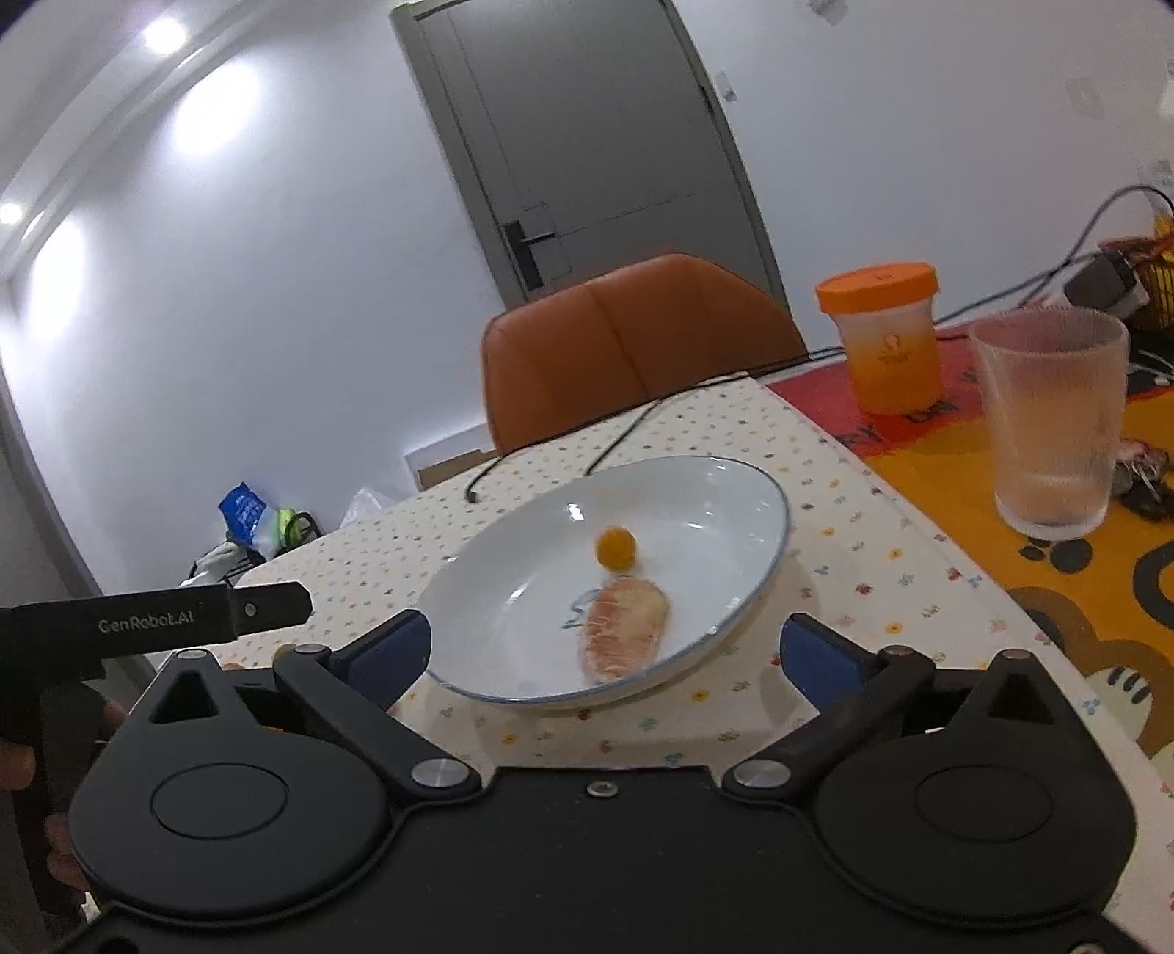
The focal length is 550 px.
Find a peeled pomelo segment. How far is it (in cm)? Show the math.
Pixel: (624, 635)
Opposite edges: (586, 620), (658, 642)
Size in the image = √((658 − 586)² + (642 − 620)²) = 75 px
Actual size ≈ 3.5 cm
Depth = focal length × actual size / size in the image = 550 × 3.5 / 75 = 25.7 cm
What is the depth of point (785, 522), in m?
0.238
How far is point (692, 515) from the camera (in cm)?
32.6
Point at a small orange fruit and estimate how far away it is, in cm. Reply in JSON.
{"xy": [614, 549], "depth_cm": 31.3}
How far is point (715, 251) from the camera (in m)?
1.642
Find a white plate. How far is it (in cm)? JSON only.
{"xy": [734, 505], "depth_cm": 30.0}
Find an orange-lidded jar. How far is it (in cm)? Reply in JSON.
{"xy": [885, 338], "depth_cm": 35.7}
